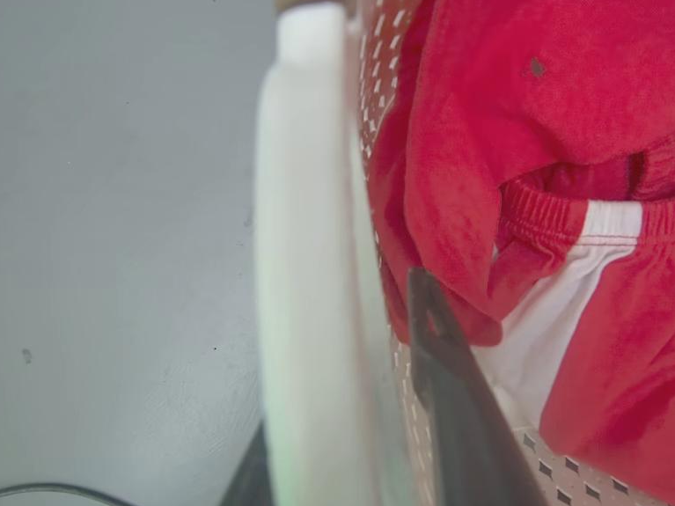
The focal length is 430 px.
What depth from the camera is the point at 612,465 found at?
175mm

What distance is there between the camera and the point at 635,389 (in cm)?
17.9

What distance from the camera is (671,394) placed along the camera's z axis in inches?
6.84

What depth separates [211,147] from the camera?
227mm

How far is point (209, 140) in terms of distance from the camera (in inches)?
8.91

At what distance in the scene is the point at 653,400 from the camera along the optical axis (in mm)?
177
